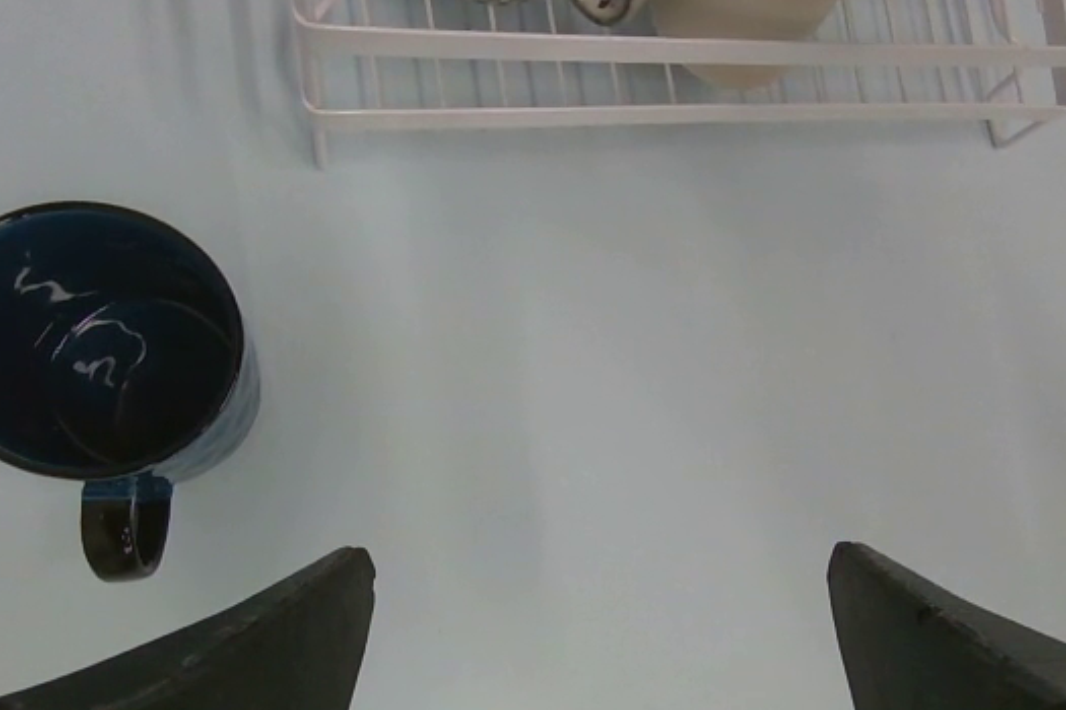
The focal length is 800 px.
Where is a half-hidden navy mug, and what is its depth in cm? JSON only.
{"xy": [102, 351], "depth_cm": 31.5}
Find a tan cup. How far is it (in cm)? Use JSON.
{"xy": [770, 9], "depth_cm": 31.7}
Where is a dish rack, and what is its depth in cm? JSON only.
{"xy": [1004, 53], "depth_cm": 35.2}
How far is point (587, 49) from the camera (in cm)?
29.1
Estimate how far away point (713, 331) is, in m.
0.404
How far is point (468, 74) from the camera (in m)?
0.376
